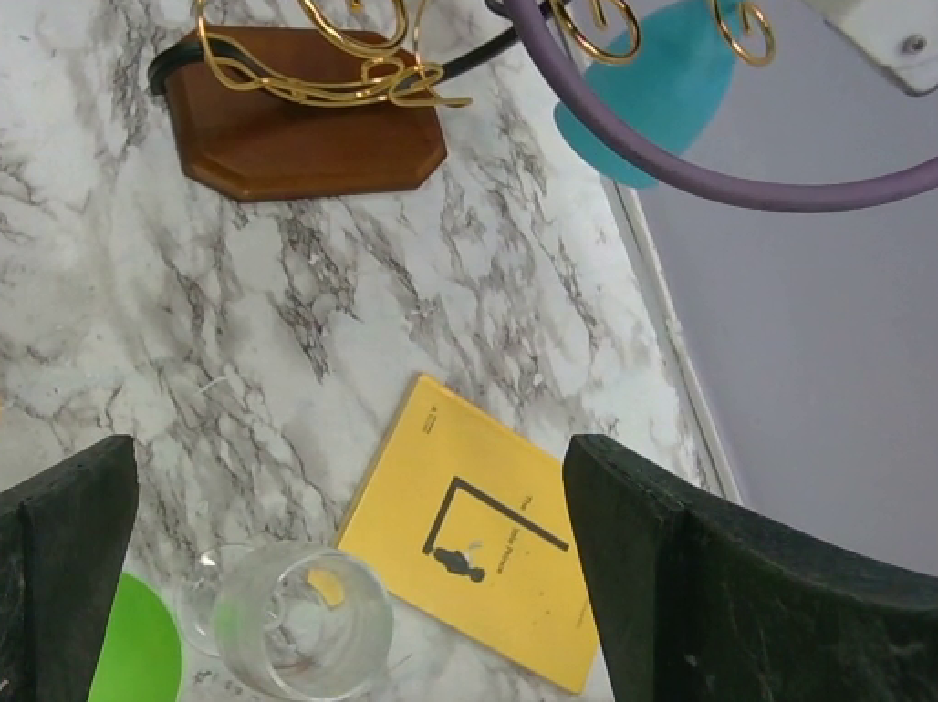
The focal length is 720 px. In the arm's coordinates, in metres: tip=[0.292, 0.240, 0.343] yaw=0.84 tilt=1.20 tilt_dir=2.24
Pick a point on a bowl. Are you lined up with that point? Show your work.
Bowl: pixel (135, 684)
Where the gripper would land if lowered vertically: (143, 529)
Gap right in the image ≈ -0.014 m
Gap up in the image ≈ -0.069 m
Image right, in the arm's axes = (cos(yaw), sin(yaw)) = (cos(0.84), sin(0.84)) = (0.667, 0.745)
Image up, in the arm's axes = (-sin(yaw), cos(yaw)) = (-0.745, 0.667)
Move = gap right × image right + gap up × image up = -0.014 × (0.667, 0.745) + (-0.069) × (-0.745, 0.667) = (0.042, -0.056) m
Goal = tip + move = (0.292, 0.240) + (0.042, -0.056) = (0.334, 0.184) m
Length of the move = √(0.042² + (-0.056)²) = 0.070 m
Lined up (within 0.02 m)? 0.070 ≥ 0.02, so no
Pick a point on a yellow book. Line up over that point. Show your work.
Yellow book: pixel (460, 524)
Where the gripper would land if lowered vertically: (143, 529)
Gap right in the image ≈ 0.212 m
Gap up in the image ≈ 0.008 m
Image right, in the arm's axes = (cos(yaw), sin(yaw)) = (cos(0.84), sin(0.84)) = (0.667, 0.745)
Image up, in the arm's axes = (-sin(yaw), cos(yaw)) = (-0.745, 0.667)
Move = gap right × image right + gap up × image up = 0.212 × (0.667, 0.745) + 0.008 × (-0.745, 0.667) = (0.135, 0.163) m
Goal = tip + move = (0.292, 0.240) + (0.135, 0.163) = (0.427, 0.403) m
Length of the move = √(0.135² + 0.163²) = 0.212 m
Already lined up (within 0.02 m)? 0.212 ≥ 0.02, so no
